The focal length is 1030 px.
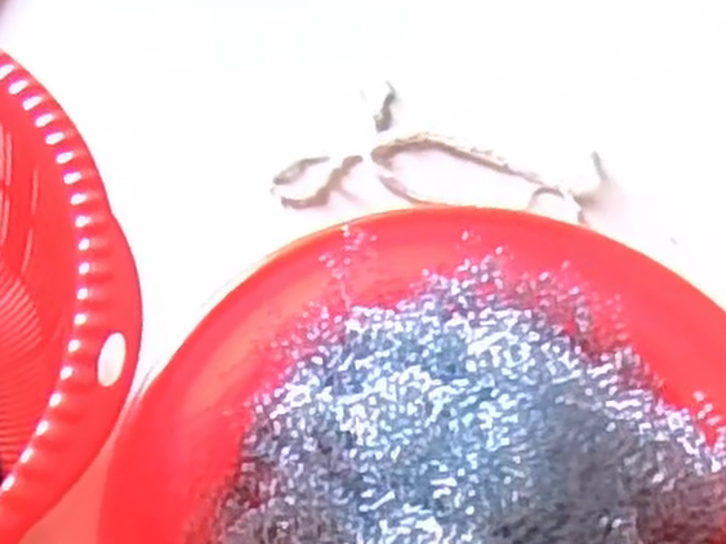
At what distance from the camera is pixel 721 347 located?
1.189 ft

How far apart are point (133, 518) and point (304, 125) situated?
18.0 cm

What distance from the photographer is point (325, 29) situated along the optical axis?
0.474 metres

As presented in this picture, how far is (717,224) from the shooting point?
41.1cm

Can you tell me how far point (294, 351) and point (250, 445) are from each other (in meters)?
0.036

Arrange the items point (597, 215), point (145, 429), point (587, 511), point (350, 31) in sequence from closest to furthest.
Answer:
point (587, 511), point (145, 429), point (597, 215), point (350, 31)

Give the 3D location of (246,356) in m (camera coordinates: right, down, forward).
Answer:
(-0.040, 0.029, 0.360)

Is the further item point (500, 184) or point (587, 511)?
point (500, 184)

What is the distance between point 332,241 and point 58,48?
16.5 centimetres

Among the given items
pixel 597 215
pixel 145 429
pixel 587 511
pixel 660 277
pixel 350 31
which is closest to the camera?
pixel 587 511

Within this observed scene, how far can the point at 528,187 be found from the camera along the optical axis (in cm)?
41.7

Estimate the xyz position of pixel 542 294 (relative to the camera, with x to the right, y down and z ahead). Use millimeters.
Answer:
(65, 8, 372)

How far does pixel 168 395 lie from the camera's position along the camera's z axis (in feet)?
1.125

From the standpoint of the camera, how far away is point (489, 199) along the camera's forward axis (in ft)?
1.355

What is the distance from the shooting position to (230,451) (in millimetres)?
343

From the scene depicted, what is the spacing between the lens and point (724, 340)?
36.2cm

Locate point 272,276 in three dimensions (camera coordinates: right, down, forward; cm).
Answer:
(-3.1, 0.2, 36.1)

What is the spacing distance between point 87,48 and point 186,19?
50 millimetres

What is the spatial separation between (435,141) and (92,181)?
16.4 centimetres

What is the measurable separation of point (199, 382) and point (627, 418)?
0.462ft

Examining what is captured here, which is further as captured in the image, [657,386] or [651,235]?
[651,235]

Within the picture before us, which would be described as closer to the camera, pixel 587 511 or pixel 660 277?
pixel 587 511

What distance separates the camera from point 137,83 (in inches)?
17.32
